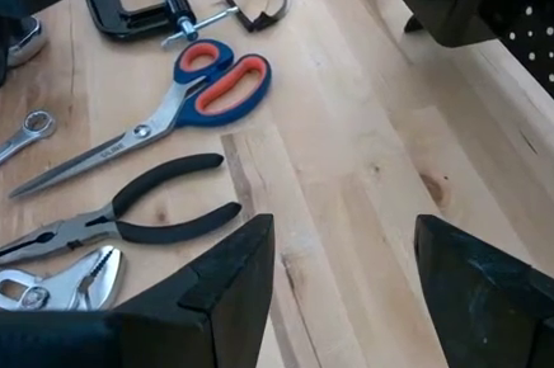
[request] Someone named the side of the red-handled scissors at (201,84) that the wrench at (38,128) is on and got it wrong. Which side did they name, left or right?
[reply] right
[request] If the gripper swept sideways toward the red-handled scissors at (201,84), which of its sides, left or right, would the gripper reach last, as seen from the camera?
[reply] left
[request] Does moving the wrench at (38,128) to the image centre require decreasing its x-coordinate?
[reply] no
